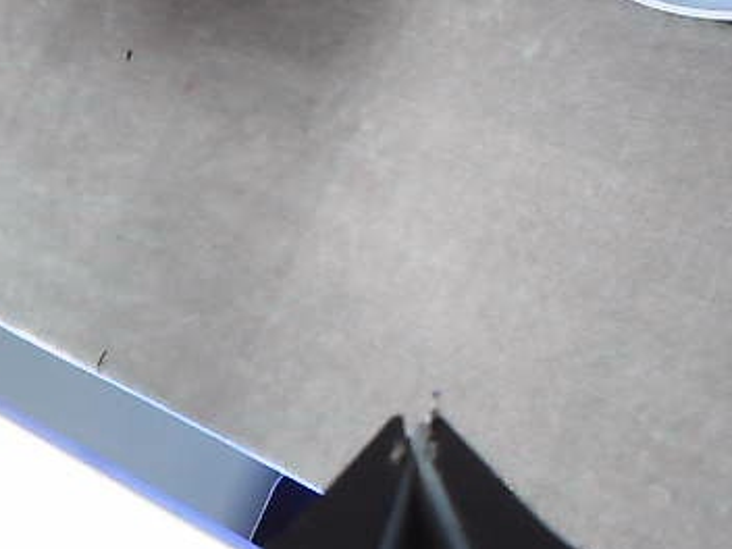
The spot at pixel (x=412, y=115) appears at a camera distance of 42.6 cm.
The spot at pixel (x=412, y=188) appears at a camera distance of 41.9 cm.
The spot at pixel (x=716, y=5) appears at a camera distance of 36.6 cm.
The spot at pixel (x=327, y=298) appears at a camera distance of 42.4 cm.
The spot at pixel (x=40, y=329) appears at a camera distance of 48.1 cm.
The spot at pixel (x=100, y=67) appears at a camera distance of 50.1 cm.
